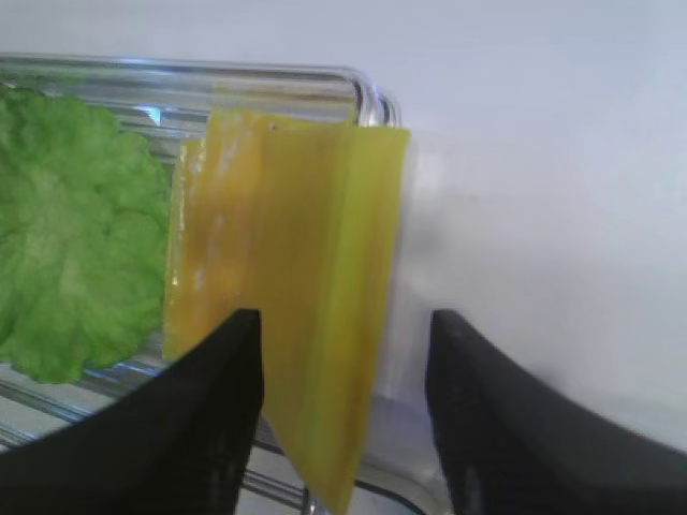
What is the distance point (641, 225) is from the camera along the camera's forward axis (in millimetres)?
173

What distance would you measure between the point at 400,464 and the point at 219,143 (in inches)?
5.56

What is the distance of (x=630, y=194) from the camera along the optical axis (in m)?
0.17

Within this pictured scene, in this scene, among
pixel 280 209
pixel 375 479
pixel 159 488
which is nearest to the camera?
pixel 159 488

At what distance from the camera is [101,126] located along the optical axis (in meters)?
0.21

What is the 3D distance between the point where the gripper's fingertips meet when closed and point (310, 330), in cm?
3.0

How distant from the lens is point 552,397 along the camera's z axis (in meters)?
0.08

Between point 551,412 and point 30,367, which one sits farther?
point 30,367

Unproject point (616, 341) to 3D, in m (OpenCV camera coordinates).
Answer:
(0.090, 0.034, 0.177)

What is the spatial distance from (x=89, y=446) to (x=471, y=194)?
0.513 feet

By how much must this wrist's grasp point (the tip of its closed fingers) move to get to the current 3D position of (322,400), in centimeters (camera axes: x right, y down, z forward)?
(-0.6, 1.0, 2.3)

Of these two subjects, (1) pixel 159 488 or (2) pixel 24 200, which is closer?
(1) pixel 159 488

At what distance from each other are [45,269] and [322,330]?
0.480 ft

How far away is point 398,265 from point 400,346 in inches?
1.24

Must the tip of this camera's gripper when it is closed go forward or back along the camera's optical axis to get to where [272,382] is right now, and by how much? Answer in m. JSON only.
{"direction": "forward", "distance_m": 0.043}

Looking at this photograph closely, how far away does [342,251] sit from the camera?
0.14 m

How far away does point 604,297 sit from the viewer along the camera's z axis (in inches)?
6.99

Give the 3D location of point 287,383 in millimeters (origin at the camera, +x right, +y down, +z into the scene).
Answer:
(-17, 42, 155)

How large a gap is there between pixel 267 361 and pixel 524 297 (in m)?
0.09

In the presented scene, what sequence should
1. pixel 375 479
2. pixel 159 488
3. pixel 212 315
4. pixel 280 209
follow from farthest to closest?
pixel 375 479
pixel 212 315
pixel 280 209
pixel 159 488

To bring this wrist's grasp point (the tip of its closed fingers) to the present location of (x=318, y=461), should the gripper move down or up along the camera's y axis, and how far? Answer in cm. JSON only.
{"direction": "down", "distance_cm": 2.7}

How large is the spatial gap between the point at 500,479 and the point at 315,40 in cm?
18.4

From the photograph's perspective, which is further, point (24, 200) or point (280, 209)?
point (24, 200)

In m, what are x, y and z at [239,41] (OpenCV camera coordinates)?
(-0.046, -0.086, 0.225)

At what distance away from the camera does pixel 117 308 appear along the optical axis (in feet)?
0.71

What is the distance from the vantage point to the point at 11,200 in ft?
0.73

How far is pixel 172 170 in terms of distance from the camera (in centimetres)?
20.8
